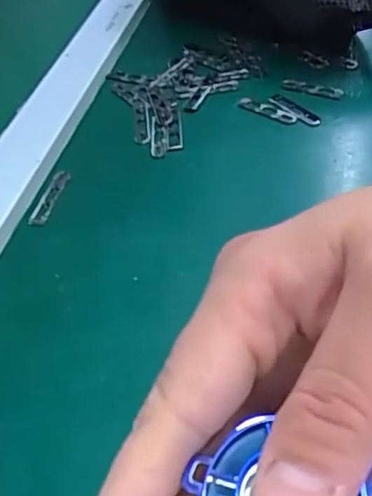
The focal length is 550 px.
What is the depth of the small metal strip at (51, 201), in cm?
31.6
